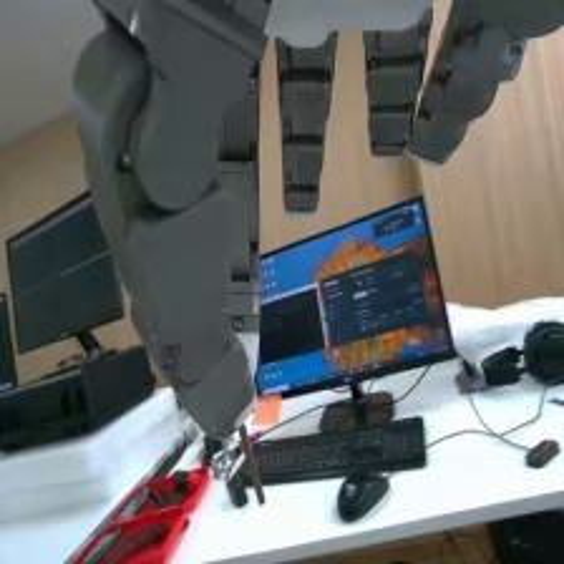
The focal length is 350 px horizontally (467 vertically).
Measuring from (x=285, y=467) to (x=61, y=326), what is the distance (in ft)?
2.83

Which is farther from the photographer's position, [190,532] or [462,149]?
[462,149]

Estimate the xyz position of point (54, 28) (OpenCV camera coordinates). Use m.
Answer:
(-1.644, -1.347, 2.430)

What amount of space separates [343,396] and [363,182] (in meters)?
1.76

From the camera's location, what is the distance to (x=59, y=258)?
3.781 ft

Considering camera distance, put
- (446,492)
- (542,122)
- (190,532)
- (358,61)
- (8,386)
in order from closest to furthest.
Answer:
(446,492) → (190,532) → (8,386) → (542,122) → (358,61)

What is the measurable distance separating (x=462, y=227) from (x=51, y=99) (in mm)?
3343

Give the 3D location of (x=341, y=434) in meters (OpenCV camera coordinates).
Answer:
(0.135, 0.282, 0.840)

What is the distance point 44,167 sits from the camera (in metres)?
3.08

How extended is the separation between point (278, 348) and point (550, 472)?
642 mm

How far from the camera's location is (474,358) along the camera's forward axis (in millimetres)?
932

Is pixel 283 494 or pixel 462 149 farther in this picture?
pixel 462 149

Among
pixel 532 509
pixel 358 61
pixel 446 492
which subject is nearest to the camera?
pixel 532 509

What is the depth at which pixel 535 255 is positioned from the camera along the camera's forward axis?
7.156 ft

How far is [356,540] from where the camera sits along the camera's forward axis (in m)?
0.56

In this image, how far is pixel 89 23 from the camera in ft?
8.01

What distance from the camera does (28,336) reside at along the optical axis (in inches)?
48.34

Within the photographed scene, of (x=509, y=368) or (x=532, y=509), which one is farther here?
(x=509, y=368)

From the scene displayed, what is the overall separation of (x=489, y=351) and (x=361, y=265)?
38.9 centimetres

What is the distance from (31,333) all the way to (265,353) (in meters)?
0.88

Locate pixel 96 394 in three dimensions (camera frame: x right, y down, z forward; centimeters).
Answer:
(-55.0, 24.9, 99.8)

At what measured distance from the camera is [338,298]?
951 mm

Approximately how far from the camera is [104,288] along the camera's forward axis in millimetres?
1057
